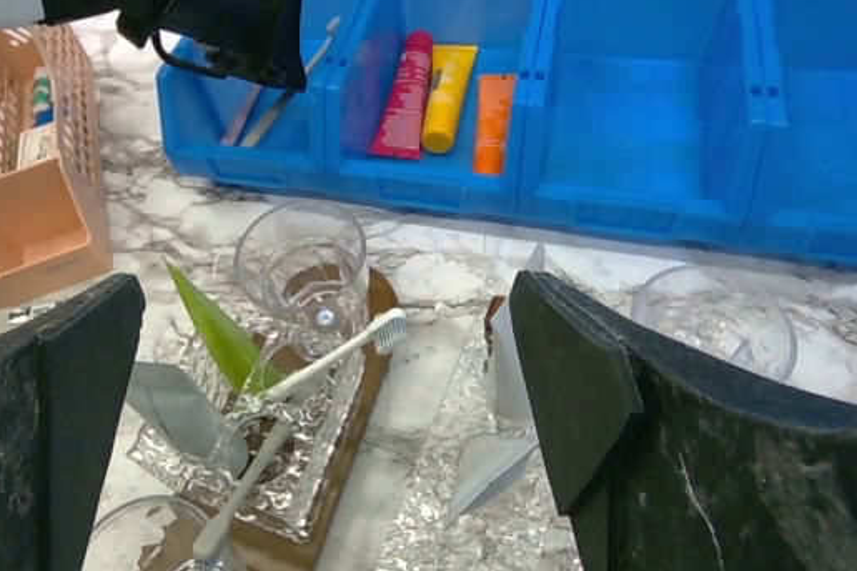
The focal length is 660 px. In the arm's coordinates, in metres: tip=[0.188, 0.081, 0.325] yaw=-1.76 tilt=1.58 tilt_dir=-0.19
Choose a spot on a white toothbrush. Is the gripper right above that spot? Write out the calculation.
White toothbrush: pixel (388, 328)
Where the gripper would land: (420, 545)
Gap right in the picture ≈ -0.002 m
Gap up in the picture ≈ 0.079 m
Picture right, in the arm's axes = (cos(yaw), sin(yaw)) = (cos(-1.76), sin(-1.76)) = (-0.188, -0.982)
Picture up, in the arm's axes = (-sin(yaw), cos(yaw)) = (0.982, -0.188)
Move = gap right × picture right + gap up × picture up = -0.002 × (-0.188, -0.982) + 0.079 × (0.982, -0.188) = (0.078, -0.013) m
Target = tip + move = (0.188, 0.081) + (0.078, -0.013) = (0.266, 0.068) m
Distance to move = √(0.078² + (-0.013)²) = 0.079 m
Lined up (within 0.02 m)? 0.079 ≥ 0.02, so no
